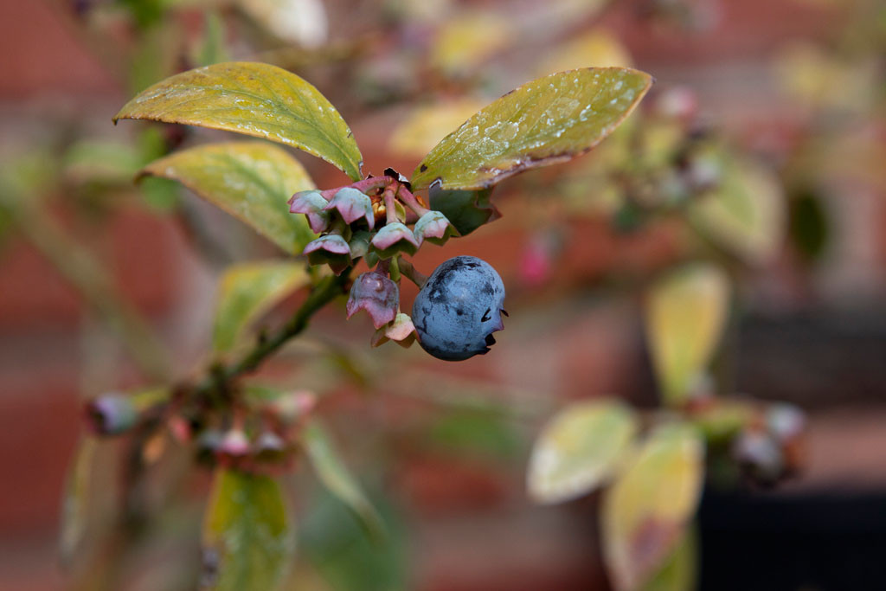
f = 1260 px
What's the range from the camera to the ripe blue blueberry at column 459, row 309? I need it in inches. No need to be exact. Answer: Roughly 6 in.
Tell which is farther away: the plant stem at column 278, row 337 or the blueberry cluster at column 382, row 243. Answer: The plant stem.
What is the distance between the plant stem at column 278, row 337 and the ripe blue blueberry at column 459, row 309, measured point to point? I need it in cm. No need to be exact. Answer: Roughly 3 cm.
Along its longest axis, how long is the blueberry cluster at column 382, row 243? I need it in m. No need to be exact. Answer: Roughly 0.03 m.
